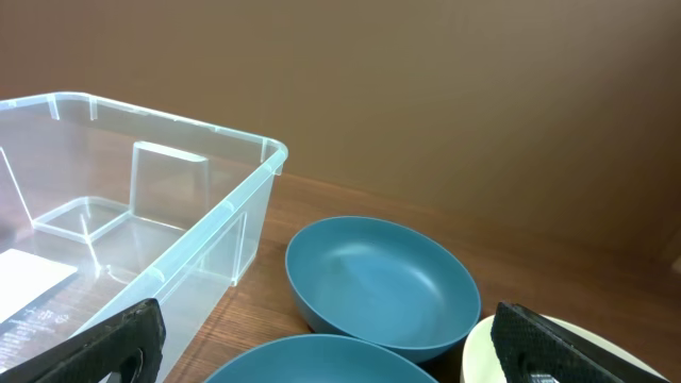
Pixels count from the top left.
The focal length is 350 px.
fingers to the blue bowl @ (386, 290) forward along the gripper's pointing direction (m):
0.241
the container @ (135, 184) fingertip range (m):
0.394
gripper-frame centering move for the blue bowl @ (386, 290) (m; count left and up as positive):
(-0.055, -0.199)
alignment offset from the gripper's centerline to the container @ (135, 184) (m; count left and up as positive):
(0.241, -0.091)
